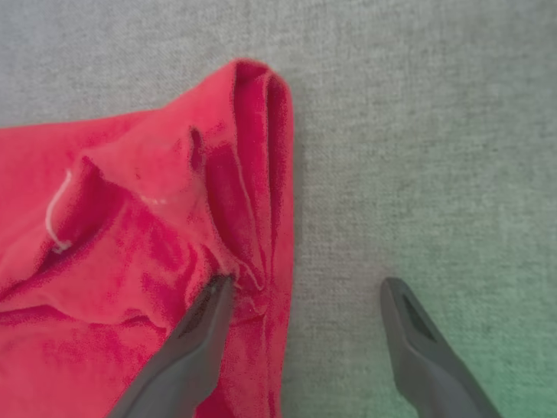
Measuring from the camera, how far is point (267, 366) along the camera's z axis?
0.337 ft

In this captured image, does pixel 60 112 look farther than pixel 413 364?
Yes

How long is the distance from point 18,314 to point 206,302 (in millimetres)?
84

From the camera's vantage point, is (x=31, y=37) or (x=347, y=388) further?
(x=31, y=37)

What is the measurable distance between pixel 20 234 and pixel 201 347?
3.66 inches

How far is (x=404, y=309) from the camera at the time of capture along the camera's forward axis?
8.4 cm

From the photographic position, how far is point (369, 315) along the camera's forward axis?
99mm

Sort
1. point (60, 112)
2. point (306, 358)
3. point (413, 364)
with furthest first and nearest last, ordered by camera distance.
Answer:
point (60, 112), point (306, 358), point (413, 364)

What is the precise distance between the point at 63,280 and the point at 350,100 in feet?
0.345

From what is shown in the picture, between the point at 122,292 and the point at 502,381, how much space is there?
0.348 feet

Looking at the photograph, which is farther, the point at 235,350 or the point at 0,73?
the point at 0,73

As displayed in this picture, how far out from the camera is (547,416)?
81 millimetres

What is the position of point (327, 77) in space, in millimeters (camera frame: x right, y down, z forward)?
(14, -39, 113)

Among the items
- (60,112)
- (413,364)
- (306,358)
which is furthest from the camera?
(60,112)

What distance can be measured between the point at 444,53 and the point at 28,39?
167 mm

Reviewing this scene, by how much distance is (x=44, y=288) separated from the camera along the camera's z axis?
0.406 ft

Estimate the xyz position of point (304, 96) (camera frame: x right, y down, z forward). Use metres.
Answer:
(0.008, -0.034, 0.114)

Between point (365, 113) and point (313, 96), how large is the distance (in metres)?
0.017

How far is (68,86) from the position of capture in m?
0.150

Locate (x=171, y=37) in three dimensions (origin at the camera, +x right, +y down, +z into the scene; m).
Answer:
(-0.037, -0.060, 0.136)

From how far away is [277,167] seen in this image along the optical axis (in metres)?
0.109

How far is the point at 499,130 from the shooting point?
0.307ft

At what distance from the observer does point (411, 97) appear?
0.339 ft
